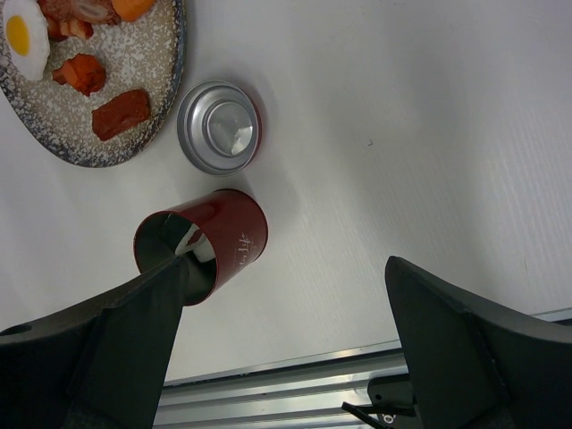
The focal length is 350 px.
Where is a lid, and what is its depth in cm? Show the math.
Position in the image: (217, 121)
Edges: (218, 80), (218, 175)
Size in pixels = 175 - 80 = 95 px
Physical size ≈ 8.8 cm
Distance = focal length × physical size / size in pixels = 350 × 8.8 / 95 = 32.4 cm
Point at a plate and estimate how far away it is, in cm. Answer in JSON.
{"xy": [139, 53], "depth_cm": 35.4}
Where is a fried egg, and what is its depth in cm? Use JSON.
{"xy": [24, 22], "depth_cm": 36.7}
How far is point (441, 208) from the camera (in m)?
0.299
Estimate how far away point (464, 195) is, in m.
0.290
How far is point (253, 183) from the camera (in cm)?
35.5
